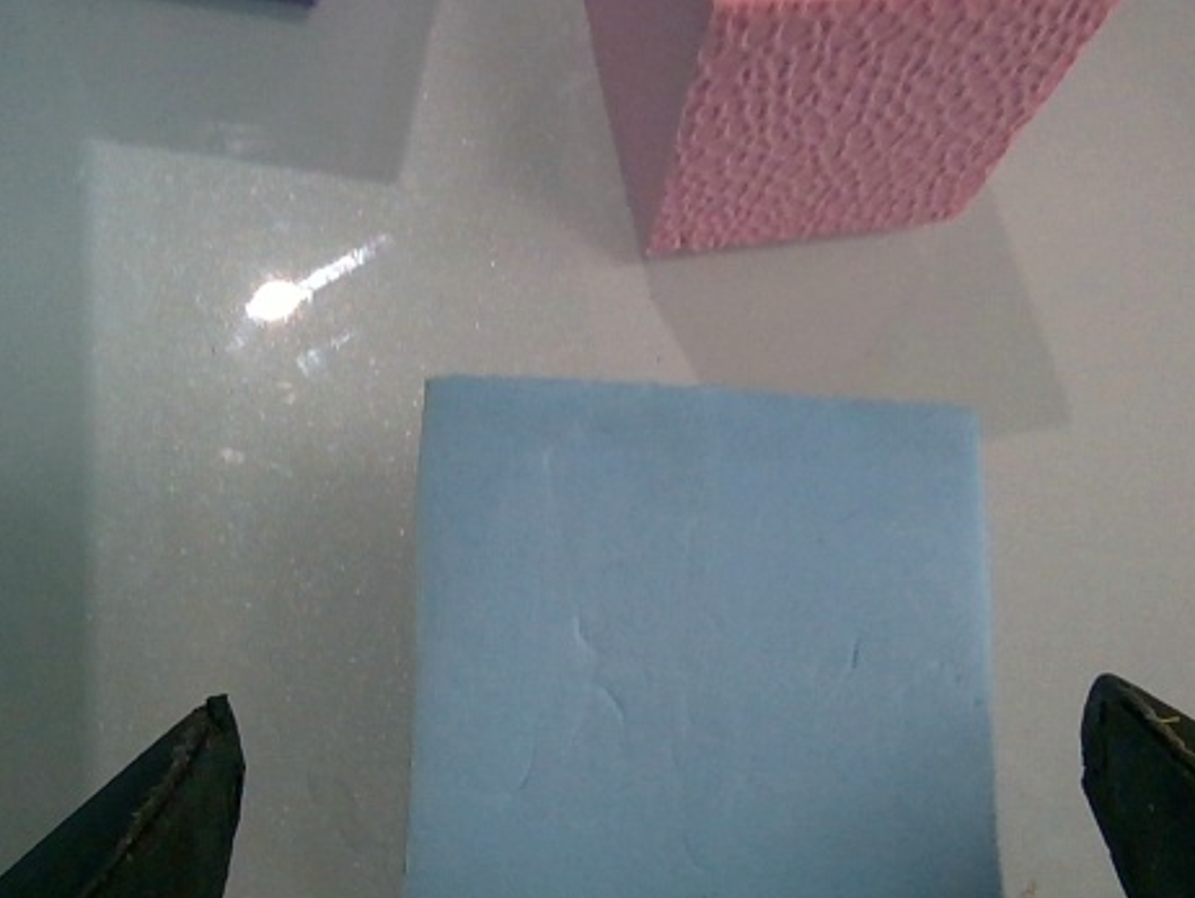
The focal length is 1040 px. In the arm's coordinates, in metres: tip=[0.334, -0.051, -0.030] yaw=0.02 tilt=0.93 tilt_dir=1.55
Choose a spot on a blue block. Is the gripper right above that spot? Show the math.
Blue block: at (702, 614)
Where the gripper would land: (630, 687)
Gap right in the image ≈ 0.006 m
Gap up in the image ≈ 0.006 m
Image right, in the arm's axes = (cos(yaw), sin(yaw)) = (cos(0.02), sin(0.02)) = (1.000, 0.020)
Image up, in the arm's axes = (-sin(yaw), cos(yaw)) = (-0.020, 1.000)
Move = gap right × image right + gap up × image up = 0.006 × (1.000, 0.020) + 0.006 × (-0.020, 1.000) = (0.006, 0.006) m
Target = tip + move = (0.334, -0.051) + (0.006, 0.006) = (0.340, -0.045) m
Distance to move = √(0.006² + 0.006²) = 0.008 m
Lined up (within 0.02 m)? 0.008 < 0.02, so yes
